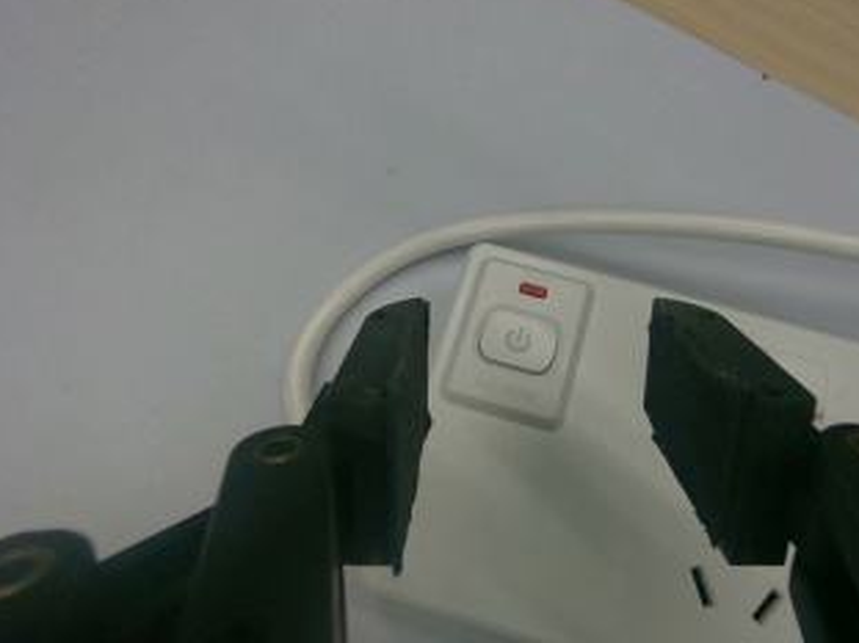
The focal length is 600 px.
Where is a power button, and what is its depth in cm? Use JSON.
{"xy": [520, 338], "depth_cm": 14.2}
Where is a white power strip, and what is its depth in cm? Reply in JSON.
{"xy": [556, 550], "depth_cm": 12.7}
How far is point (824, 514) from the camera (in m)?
0.066
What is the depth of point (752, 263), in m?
0.182
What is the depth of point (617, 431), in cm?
13.6
